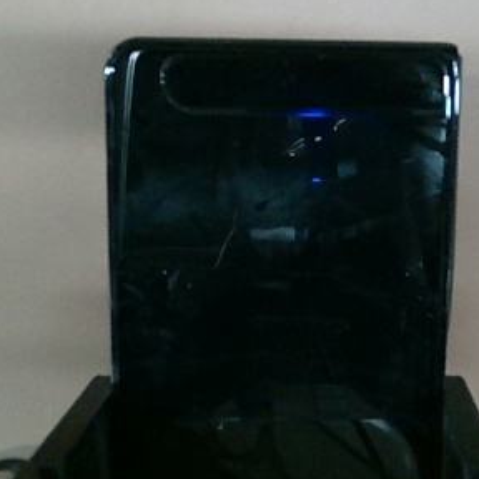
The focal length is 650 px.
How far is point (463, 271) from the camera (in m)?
0.211
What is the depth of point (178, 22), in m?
0.190
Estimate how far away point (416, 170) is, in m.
0.133
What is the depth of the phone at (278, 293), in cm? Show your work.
Real size ≈ 7.2 cm
Endpoints: (112, 293), (449, 293)
Size in pixels = 449 - 112 = 337 px
Depth = focal length * real size / size in pixels = 650 * 7.2 / 337 = 13.9 cm
